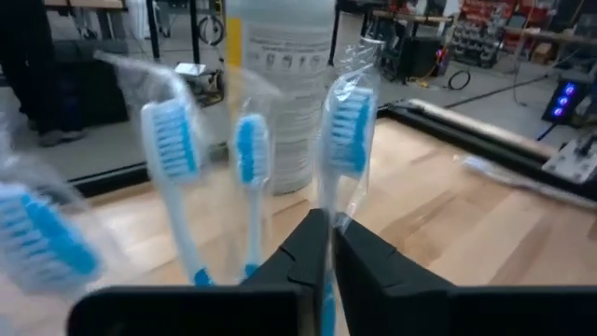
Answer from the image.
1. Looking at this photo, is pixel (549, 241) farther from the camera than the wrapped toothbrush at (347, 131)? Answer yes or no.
Yes
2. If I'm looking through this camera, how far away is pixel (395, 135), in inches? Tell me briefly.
I'd estimate 21.4in.
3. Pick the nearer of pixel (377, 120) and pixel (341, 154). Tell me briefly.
Should be pixel (341, 154).
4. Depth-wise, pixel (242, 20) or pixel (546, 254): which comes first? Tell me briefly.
Going with pixel (242, 20).
